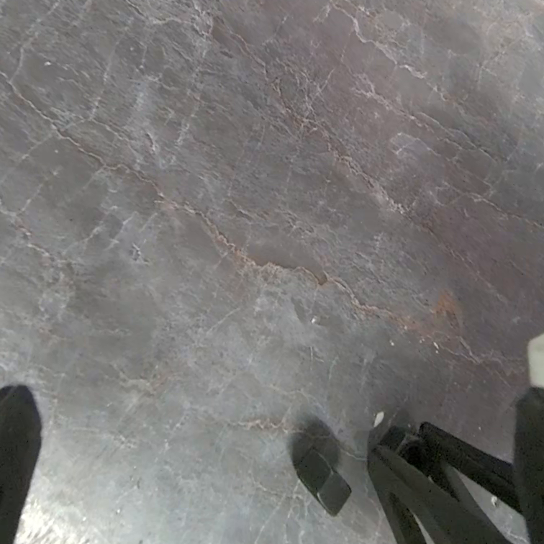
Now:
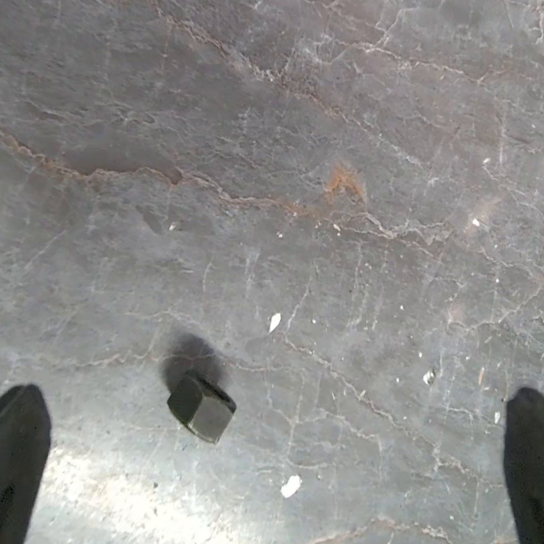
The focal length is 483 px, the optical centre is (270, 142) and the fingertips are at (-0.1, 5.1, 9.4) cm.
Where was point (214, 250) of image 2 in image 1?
[341, 345]
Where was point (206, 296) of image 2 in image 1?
[330, 384]
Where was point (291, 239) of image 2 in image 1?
[400, 348]
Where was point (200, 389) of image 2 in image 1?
[327, 465]
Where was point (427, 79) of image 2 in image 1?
[519, 231]
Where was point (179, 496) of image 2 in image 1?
out of view
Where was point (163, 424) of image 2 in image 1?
[283, 491]
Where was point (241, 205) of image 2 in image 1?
[366, 312]
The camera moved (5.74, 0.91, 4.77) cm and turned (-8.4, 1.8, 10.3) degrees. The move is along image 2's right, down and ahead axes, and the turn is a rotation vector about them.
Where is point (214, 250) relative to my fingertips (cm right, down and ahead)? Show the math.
Same point in image 1: (341, 345)
Lens distortion: small
With the camera's turn undone = (341, 345) rotated by (8.4, -1.8, -10.3) degrees = (350, 252)
Disparity in x = 350 - 214 = 136 px
Pixels from centre = 350 - 270 = 80 px
Depth = (focal length · move right - pixels from centre · move ahead) / disparity = (483 · 5.74 - 80 · 4.77) / 136 = (2772.42 - 381.6) / 136 = 2390.82 / 136 = 17.6 cm
Right of the camera ≈ -2.1 cm
Down from the camera ≈ 3.7 cm
Offset = (right, down, depth) - fingertips = (-2.1, 3.7, 17.6) - (-0.1, 5.1, 9.4) = (-2.0, -1.4, 8.2) cm
If I closed now, would that point be between the fingertips? no
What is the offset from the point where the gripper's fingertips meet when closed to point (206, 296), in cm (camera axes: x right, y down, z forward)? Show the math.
Same point in image 1: (330, 384)
Lens distortion: small
With the camera's turn undone = (330, 384) rotated by (8.4, -1.8, -10.3) degrees = (345, 288)
Disparity in x = 345 - 206 = 139 px
Pixels from centre = 345 - 270 = 75 px
Depth = (focal length · move right - pixels from centre · move ahead) / disparity = (483 · 5.74 - 75 · 4.77) / 139 = (2772.42 - 357.75) / 139 = 2414.67 / 139 = 17.4 cm
Right of the camera ≈ -2.3 cm
Down from the camera ≈ 5.2 cm
Offset = (right, down, depth) - fingertips = (-2.3, 5.2, 17.4) - (-0.1, 5.1, 9.4) = (-2.2, 0.1, 8.0) cm
If I closed now, would that point be between the fingertips? no
